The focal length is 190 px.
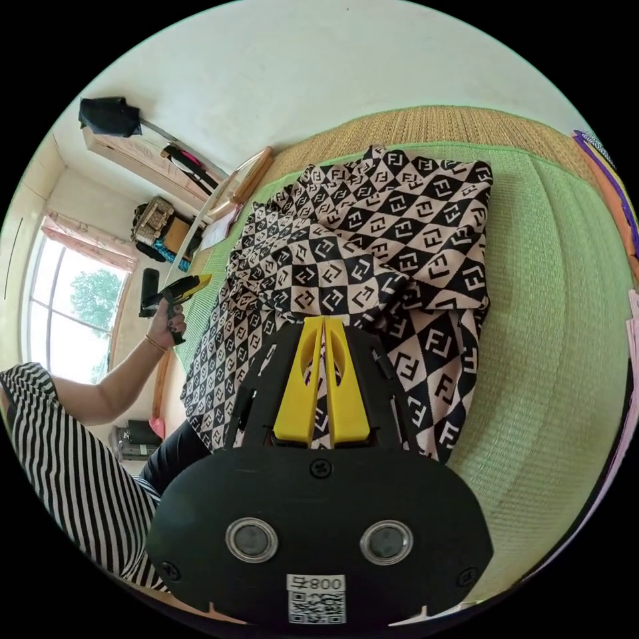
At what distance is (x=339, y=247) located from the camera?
9.72 inches

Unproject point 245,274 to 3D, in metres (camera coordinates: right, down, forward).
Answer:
(-0.169, -0.120, 0.394)

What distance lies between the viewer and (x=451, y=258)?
16.2 centimetres

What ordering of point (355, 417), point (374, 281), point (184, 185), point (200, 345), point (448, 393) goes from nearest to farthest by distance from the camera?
point (355, 417) < point (448, 393) < point (374, 281) < point (200, 345) < point (184, 185)

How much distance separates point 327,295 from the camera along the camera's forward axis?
0.24 m

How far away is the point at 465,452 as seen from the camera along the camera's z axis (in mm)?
133

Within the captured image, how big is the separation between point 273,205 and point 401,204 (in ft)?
1.18

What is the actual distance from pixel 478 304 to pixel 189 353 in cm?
73.9

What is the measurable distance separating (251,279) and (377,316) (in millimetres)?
293

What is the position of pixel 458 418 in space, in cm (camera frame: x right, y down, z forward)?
(12.9, 8.5, 13.2)

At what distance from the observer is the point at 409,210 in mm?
217

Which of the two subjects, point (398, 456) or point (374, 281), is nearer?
point (398, 456)

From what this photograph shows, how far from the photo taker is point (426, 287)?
0.582 feet

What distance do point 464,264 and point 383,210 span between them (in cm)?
15.2

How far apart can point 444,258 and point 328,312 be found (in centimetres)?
15.4

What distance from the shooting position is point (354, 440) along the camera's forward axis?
60 millimetres

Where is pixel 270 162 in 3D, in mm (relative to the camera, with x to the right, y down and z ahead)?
(-224, -745, 629)

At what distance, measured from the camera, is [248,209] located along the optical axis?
592 millimetres

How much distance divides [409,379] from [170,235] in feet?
9.19

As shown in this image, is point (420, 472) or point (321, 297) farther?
point (321, 297)

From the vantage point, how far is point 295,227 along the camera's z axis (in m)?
0.33

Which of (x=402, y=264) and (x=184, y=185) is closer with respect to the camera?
(x=402, y=264)

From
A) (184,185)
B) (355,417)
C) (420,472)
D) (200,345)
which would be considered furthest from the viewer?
(184,185)
